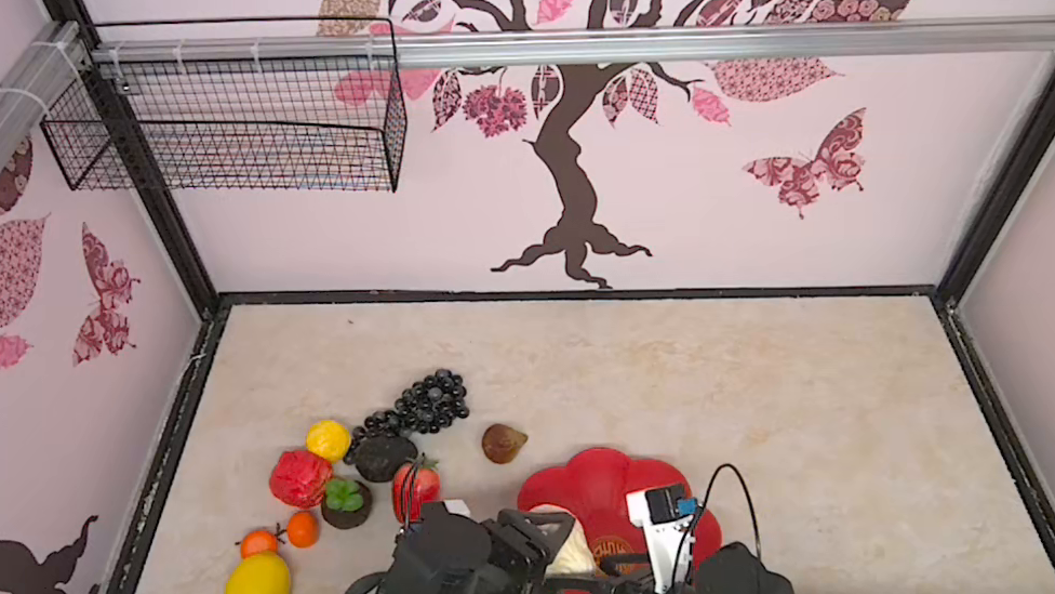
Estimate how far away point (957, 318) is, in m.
1.274
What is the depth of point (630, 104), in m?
1.046
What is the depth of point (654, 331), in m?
1.201
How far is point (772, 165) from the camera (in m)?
1.133
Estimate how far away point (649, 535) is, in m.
0.699
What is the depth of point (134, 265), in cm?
105.7
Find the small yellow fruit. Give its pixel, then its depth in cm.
(329, 438), 101.1 cm
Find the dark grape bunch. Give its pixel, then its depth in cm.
(438, 401), 105.8 cm
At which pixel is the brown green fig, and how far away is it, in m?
(499, 443), 1.016 m
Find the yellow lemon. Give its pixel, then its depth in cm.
(257, 586), 88.8 cm
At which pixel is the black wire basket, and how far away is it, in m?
(129, 127), 1.002 m
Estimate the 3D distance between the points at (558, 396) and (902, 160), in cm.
60.4
